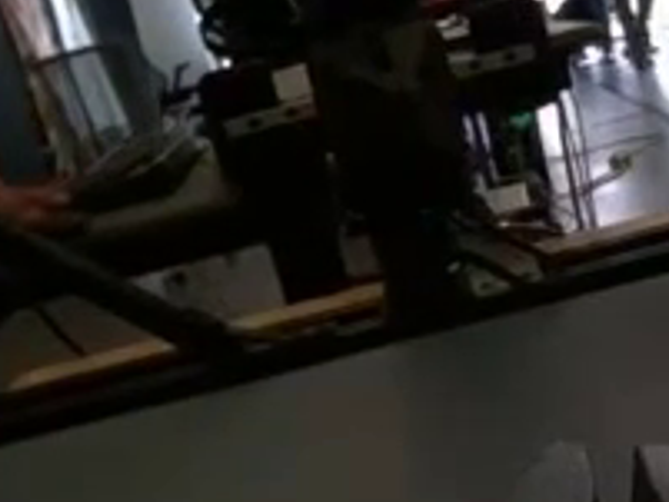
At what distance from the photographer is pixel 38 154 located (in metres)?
5.162

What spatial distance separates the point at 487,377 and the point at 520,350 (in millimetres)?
40

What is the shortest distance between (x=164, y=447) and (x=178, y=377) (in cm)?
9.5

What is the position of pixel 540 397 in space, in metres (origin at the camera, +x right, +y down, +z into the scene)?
(0.118, 0.084, 0.605)

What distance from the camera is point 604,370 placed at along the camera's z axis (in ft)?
2.002

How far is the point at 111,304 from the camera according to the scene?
2.511ft

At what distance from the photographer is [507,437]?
0.566m

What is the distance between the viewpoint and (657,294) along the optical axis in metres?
0.705

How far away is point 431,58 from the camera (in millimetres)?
594

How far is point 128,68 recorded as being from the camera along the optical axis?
17.062 feet

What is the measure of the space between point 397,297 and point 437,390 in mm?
121

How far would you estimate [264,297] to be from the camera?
118.0cm

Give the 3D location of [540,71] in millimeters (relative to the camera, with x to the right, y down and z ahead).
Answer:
(115, -99, 595)

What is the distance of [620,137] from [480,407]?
4.189 metres

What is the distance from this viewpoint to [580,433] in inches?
21.43

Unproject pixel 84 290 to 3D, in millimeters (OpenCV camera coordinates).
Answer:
(-163, 28, 764)
